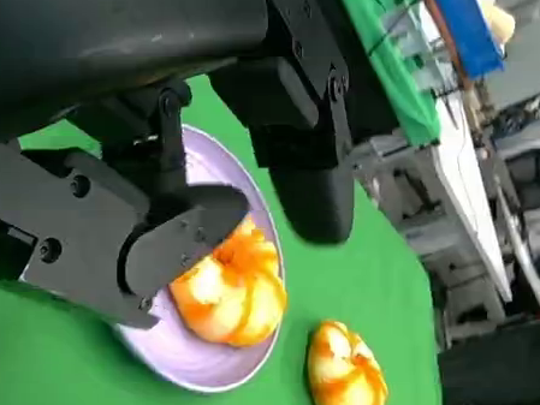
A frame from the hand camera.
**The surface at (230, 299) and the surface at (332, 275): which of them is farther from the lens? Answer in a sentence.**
The surface at (332, 275) is more distant.

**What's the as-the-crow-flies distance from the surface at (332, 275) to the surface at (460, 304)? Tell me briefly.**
Approximately 107 inches.

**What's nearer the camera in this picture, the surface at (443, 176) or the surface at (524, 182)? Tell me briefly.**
The surface at (443, 176), it seems.

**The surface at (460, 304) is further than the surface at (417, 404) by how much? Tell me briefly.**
Looks like 92 inches.

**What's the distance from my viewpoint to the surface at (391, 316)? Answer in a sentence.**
The camera is 26 inches from the surface at (391, 316).

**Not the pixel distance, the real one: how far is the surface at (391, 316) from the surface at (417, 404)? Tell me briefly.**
Around 5 inches, point to point.

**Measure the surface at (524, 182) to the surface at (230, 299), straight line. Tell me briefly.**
~128 inches

